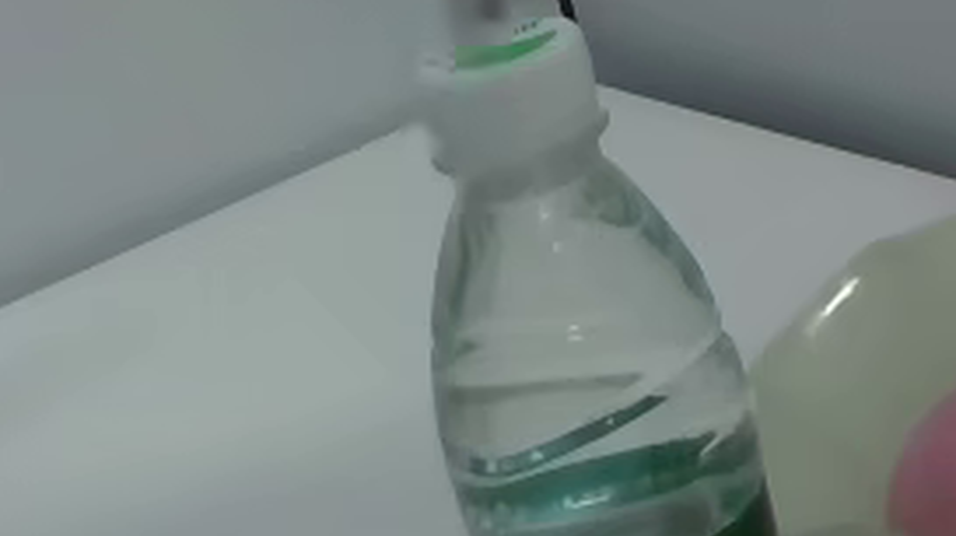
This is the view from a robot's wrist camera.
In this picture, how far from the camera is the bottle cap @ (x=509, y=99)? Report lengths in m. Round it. 0.37
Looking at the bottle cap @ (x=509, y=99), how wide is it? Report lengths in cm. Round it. 2
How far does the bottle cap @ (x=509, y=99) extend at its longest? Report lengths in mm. 31
